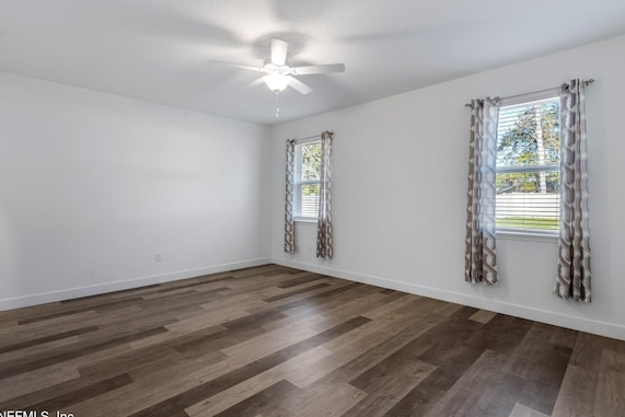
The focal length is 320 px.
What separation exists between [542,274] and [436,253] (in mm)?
1070

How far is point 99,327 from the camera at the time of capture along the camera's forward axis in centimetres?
301

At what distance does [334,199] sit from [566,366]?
3.36m

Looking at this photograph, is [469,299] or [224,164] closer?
[469,299]

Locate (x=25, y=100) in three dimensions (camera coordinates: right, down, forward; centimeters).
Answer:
(-326, -123, 354)

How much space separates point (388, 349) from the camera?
2653 mm

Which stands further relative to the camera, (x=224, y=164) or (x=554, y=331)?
(x=224, y=164)

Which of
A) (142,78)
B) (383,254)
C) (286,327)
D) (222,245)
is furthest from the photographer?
(222,245)

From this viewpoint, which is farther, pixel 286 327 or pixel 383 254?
pixel 383 254

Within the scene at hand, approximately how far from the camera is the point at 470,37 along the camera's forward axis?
2.81 m

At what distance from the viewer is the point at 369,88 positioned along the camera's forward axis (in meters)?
4.04

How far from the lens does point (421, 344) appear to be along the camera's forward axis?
9.06 feet

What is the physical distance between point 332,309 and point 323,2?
292 cm

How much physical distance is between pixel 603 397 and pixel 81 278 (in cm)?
508

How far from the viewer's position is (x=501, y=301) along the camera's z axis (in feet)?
11.6

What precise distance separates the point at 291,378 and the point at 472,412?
1.11 m

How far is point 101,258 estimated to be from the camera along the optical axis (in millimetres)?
4129

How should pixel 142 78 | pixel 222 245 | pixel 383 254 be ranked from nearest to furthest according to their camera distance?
pixel 142 78 < pixel 383 254 < pixel 222 245

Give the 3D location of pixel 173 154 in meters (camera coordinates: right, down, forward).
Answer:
(-2.11, -0.81, 4.79)

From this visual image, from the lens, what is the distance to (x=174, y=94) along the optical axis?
4230 mm

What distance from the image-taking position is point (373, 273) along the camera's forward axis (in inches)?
184

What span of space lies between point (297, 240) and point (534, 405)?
13.7 feet

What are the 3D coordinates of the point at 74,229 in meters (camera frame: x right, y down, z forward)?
(-2.95, 0.26, 3.91)
